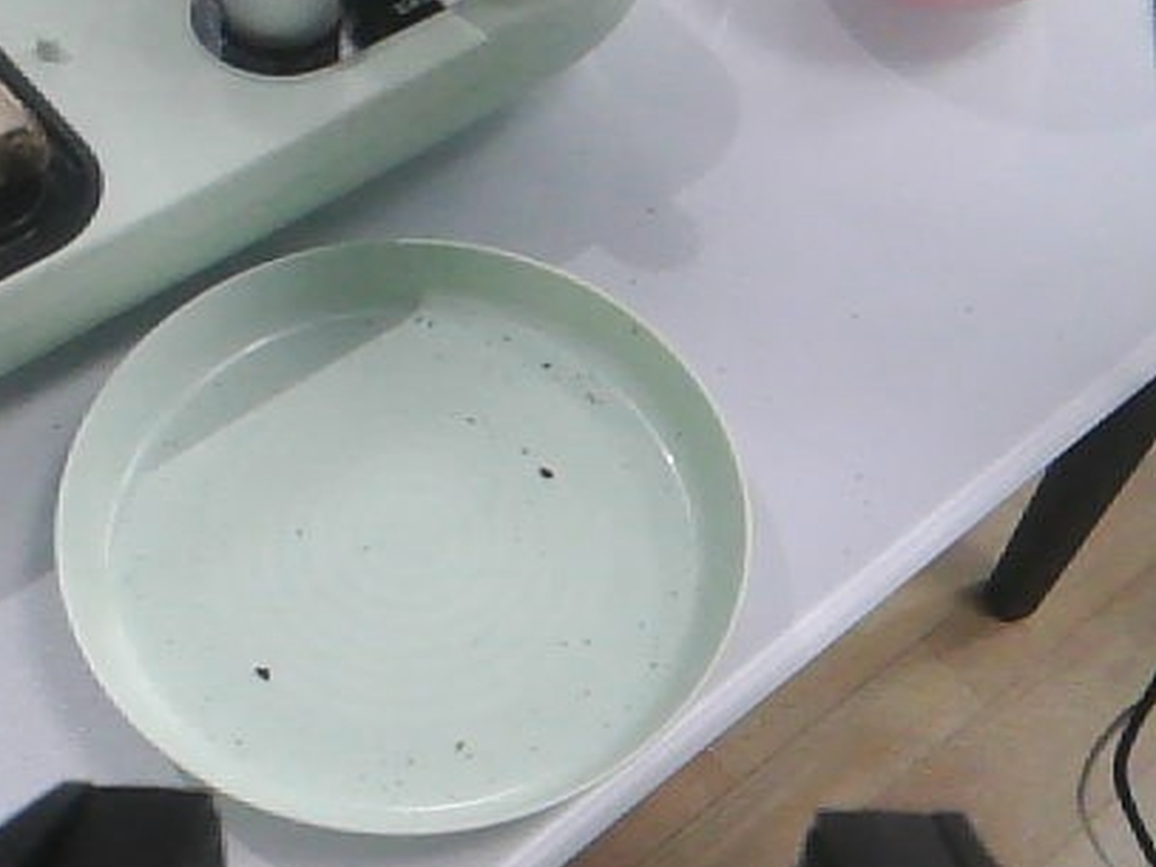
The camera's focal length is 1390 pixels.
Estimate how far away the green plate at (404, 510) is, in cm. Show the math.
True span ≈ 18.4 cm
Opposite edges: (58, 537), (748, 537)
Span in pixels = 748 - 58 = 690 px
Distance = focal length · true span / span in pixels = 1390 · 18.4 / 690 = 37.1 cm
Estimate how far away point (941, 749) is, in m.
1.204
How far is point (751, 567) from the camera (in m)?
0.396
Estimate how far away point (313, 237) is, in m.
0.441
